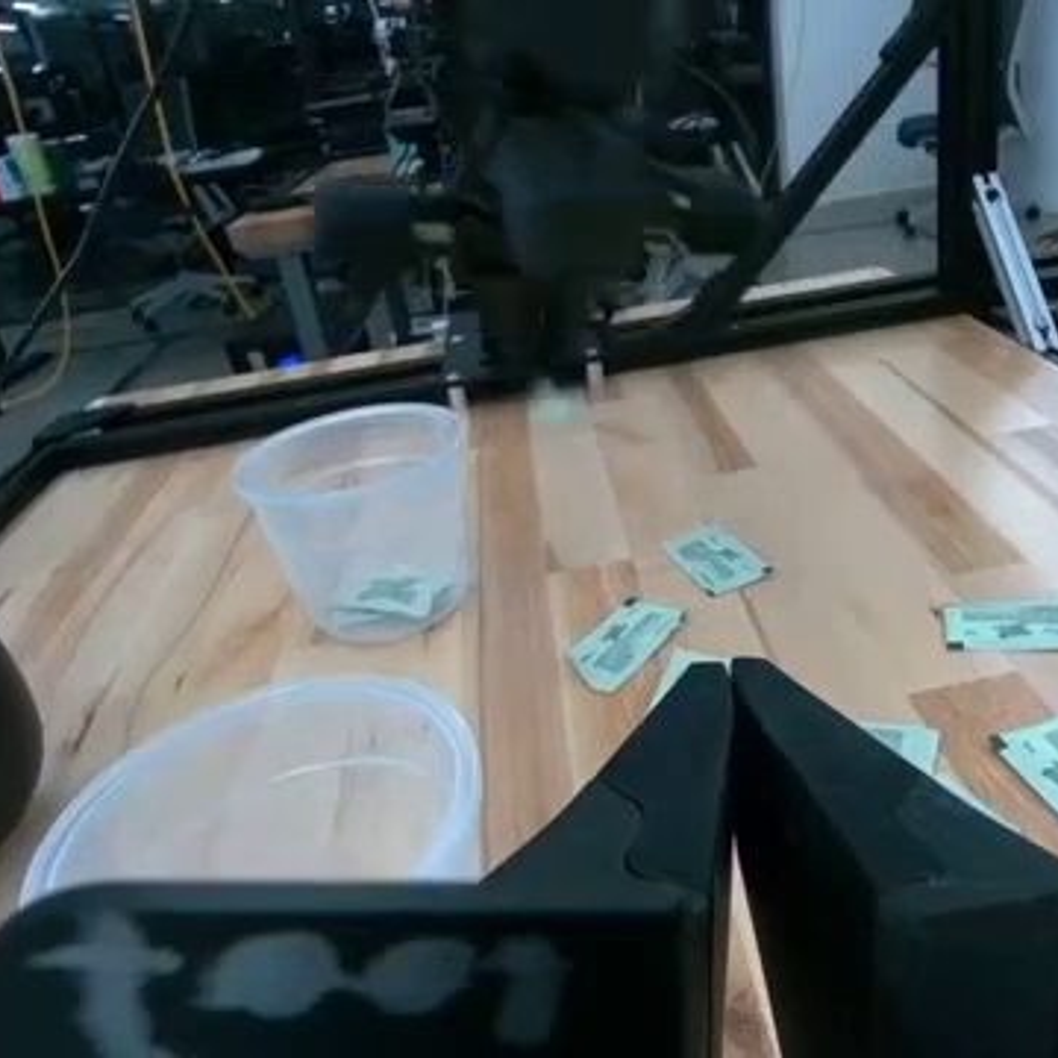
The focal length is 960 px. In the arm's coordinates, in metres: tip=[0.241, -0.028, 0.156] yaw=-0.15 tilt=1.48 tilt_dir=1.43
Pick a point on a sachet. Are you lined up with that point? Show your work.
Sachet: at (392, 598)
Going straight down, the gripper lands: below the image
Offset right in the image ≈ -0.148 m
Offset up in the image ≈ 0.295 m
Image right, in the arm's axes = (cos(yaw), sin(yaw)) = (cos(-0.15), sin(-0.15)) = (0.989, -0.149)
Image up, in the arm's axes = (-sin(yaw), cos(yaw)) = (0.149, 0.989)
Move = offset right × image right + offset up × image up = -0.148 × (0.989, -0.149) + 0.295 × (0.149, 0.989) = (-0.102, 0.314) m
Goal = tip + move = (0.241, -0.028) + (-0.102, 0.314) = (0.139, 0.286) m
Length of the move = √((-0.102)² + 0.314²) = 0.330 m
Lined up (within 0.02 m)? 0.330 ≥ 0.02, so no
